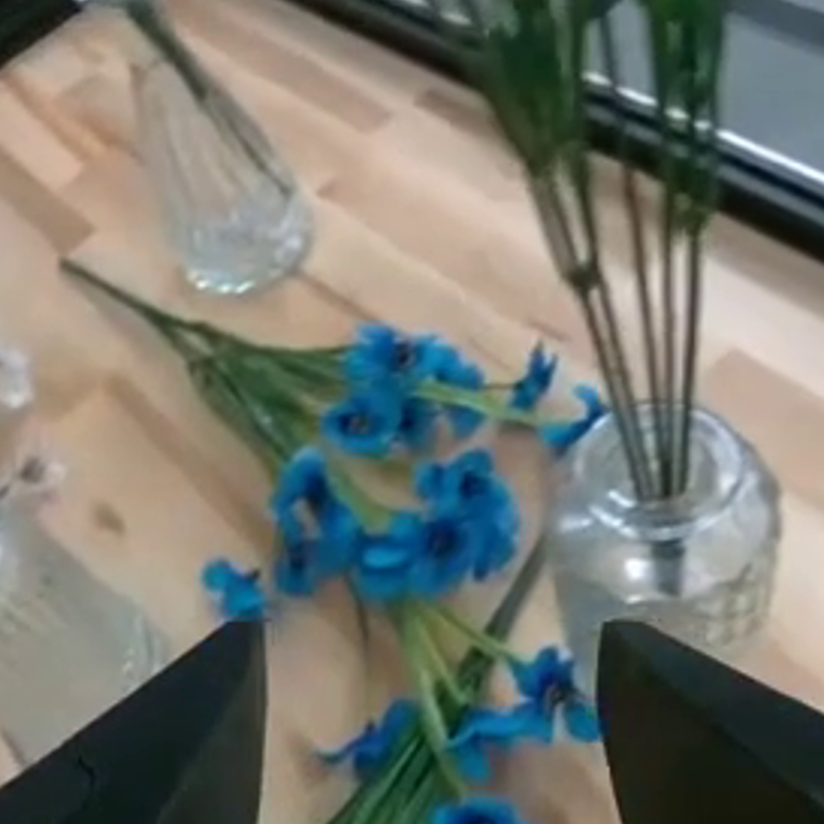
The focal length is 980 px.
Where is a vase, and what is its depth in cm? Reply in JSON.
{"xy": [236, 221], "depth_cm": 45.1}
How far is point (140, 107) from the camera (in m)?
0.414
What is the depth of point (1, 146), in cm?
60.3
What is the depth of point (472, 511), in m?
0.349
